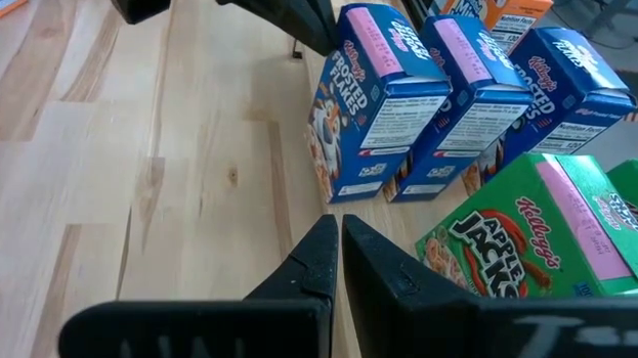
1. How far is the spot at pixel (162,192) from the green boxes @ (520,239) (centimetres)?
Roughly 26.2 cm.
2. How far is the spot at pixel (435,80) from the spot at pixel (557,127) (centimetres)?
Roughly 10.7 cm.
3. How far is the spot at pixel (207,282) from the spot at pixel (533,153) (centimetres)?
Roughly 22.8 cm.
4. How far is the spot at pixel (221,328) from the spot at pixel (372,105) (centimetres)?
Roughly 16.0 cm.
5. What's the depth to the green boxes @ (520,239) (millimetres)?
Roughly 162 mm.
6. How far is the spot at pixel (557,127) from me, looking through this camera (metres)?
Roughly 0.216 m.
